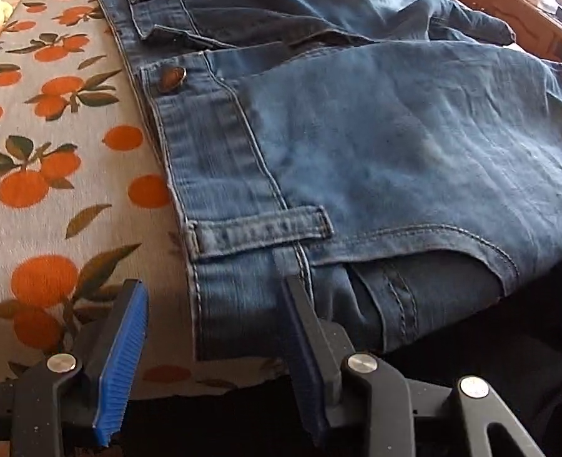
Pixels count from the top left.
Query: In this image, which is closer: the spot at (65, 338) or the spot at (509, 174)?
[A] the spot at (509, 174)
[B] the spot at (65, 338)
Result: B
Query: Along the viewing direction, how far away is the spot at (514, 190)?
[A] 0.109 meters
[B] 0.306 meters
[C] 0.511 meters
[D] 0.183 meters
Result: D
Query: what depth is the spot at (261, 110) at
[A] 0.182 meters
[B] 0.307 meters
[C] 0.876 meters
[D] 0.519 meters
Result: A
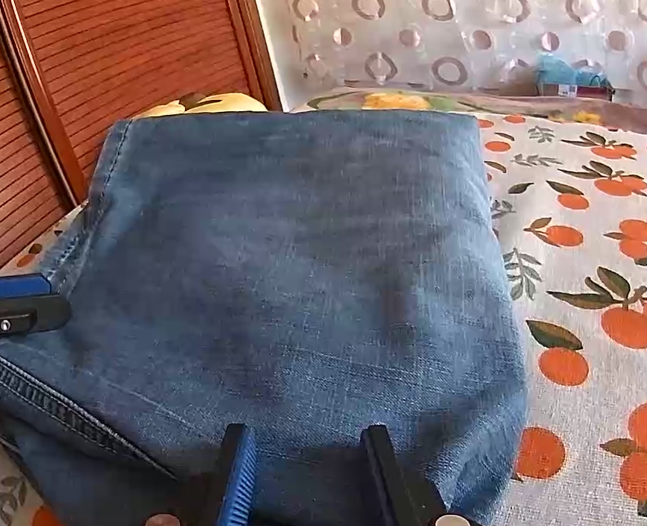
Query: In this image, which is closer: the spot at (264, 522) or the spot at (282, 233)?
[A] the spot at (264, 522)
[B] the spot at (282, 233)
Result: A
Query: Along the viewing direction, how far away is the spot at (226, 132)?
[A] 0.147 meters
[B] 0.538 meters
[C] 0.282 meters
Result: C
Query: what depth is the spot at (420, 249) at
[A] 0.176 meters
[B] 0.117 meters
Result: A
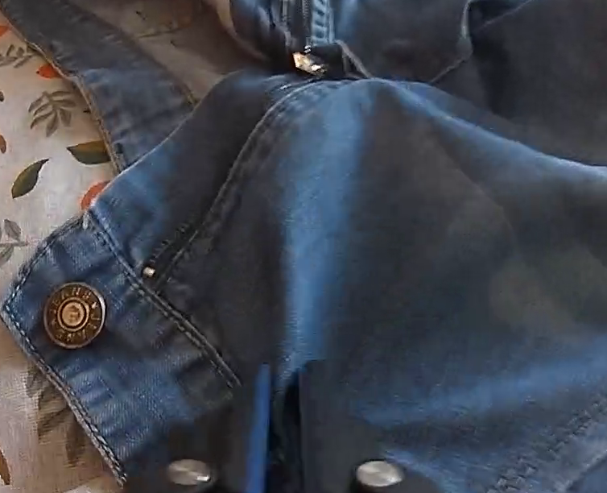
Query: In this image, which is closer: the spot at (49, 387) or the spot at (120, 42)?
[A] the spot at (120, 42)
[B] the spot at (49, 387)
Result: B
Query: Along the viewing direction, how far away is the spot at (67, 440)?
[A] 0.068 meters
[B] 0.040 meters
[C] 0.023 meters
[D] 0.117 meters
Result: D
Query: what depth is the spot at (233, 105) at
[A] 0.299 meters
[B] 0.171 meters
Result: B
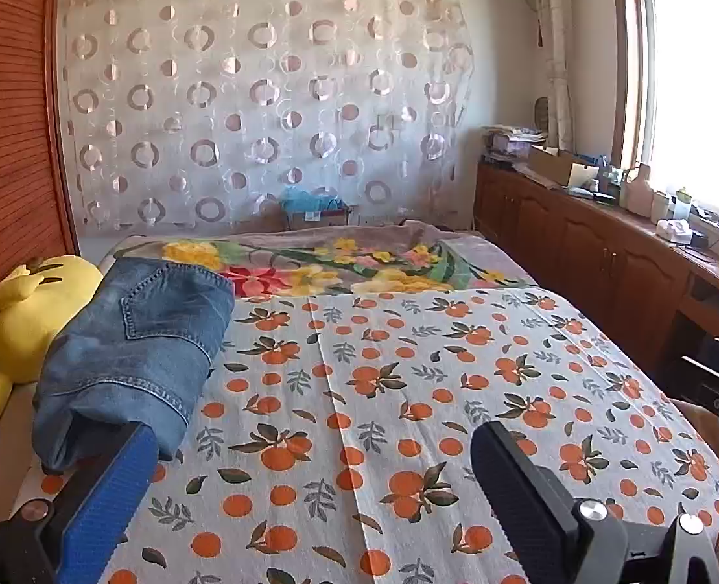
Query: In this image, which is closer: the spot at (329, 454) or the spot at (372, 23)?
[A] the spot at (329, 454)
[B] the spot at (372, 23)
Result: A
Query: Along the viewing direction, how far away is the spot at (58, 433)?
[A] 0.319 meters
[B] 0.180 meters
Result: B
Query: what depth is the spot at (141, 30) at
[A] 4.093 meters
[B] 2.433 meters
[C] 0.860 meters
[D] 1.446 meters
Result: D
